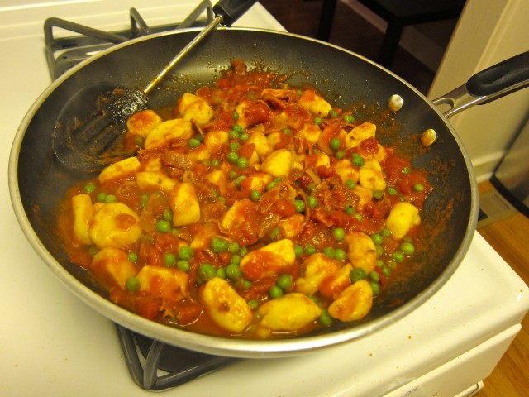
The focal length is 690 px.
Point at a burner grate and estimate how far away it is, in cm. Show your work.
Position in the image: (164, 361)
Edge pixels: (124, 354), (238, 360)
Apparent size = sqrt((238 - 124)^2 + (360 - 354)^2) = 114 px
Physical size ≈ 7.3 cm
Distance = focal length * physical size / apparent size = 690 * 7.3 / 114 = 44.2 cm
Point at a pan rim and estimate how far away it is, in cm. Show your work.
Position in the image: (223, 341)
Edge pixels: (15, 212), (441, 285)
Apparent size = sqrt((441 - 15)^2 + (285 - 212)^2) = 432 px
Physical size ≈ 24.8 cm
Distance = focal length * physical size / apparent size = 690 * 24.8 / 432 = 39.6 cm
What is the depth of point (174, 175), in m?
0.540
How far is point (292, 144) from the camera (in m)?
0.580
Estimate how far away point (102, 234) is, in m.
0.481
